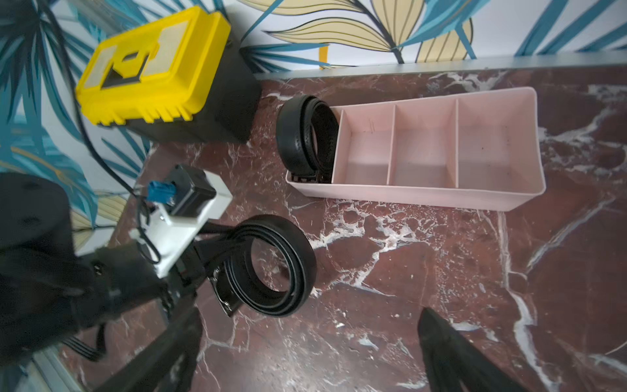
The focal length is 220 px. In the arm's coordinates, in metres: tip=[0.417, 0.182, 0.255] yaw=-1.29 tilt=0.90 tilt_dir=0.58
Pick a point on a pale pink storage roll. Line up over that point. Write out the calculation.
Pale pink storage roll: pixel (407, 196)
Spot straight below the gripper: (368, 298)
Error right in the picture ≈ 0.064 m
Error up in the picture ≈ 0.119 m
Picture right, in the arm's axes = (cos(yaw), sin(yaw)) = (cos(-1.29), sin(-1.29)) = (0.277, -0.961)
Picture up, in the arm's axes = (-sin(yaw), cos(yaw)) = (0.961, 0.277)
Move = error right · picture right + error up · picture up = 0.064 · (0.277, -0.961) + 0.119 · (0.961, 0.277) = (0.132, -0.029) m
Target = tip + move = (0.417, 0.182) + (0.132, -0.029) = (0.549, 0.153) m
Length of the move = √(0.132² + (-0.029)²) = 0.135 m
Lined up already (within 0.02 m)? 0.135 ≥ 0.02, so no
